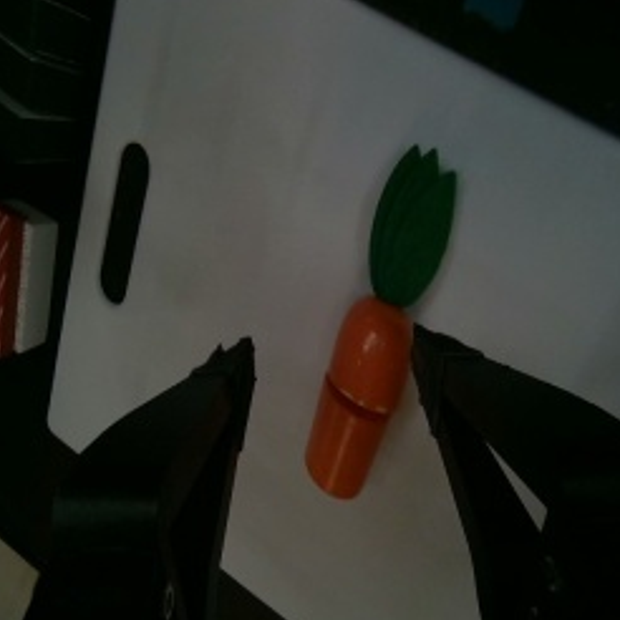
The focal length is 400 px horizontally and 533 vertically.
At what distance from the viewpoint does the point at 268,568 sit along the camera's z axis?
0.256 meters

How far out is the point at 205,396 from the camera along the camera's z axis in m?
0.100

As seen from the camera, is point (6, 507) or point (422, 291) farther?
point (6, 507)

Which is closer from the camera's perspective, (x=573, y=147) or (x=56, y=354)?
(x=573, y=147)

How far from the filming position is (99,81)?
24.0 centimetres

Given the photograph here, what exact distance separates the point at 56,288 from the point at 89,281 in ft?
0.097

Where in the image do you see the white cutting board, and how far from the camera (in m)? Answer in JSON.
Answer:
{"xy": [218, 260], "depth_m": 0.233}

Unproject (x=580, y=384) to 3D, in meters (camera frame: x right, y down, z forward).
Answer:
(0.130, 0.027, 0.188)

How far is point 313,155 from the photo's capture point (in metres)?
0.208

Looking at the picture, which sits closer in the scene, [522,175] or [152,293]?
[522,175]

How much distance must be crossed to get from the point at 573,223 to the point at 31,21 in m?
0.277

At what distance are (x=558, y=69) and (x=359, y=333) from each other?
12.6 centimetres

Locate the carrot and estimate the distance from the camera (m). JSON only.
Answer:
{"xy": [364, 401], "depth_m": 0.192}

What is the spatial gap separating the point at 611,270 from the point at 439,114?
9.5cm

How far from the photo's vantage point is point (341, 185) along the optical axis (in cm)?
20.6

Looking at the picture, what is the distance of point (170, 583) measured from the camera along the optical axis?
0.247ft

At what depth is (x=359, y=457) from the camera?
19.6cm

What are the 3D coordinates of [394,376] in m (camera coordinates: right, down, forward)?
(0.041, 0.024, 0.192)

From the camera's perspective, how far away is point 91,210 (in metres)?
0.255
